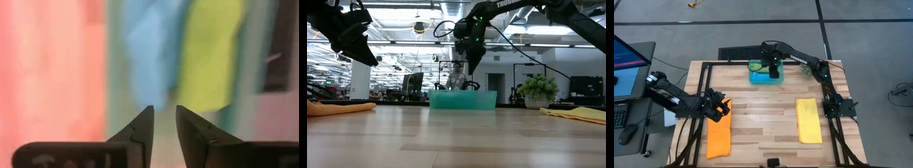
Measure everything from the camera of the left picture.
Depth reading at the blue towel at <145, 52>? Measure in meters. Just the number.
0.199
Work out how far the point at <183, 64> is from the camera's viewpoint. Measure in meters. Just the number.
0.214
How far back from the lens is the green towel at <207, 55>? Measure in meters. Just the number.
0.206
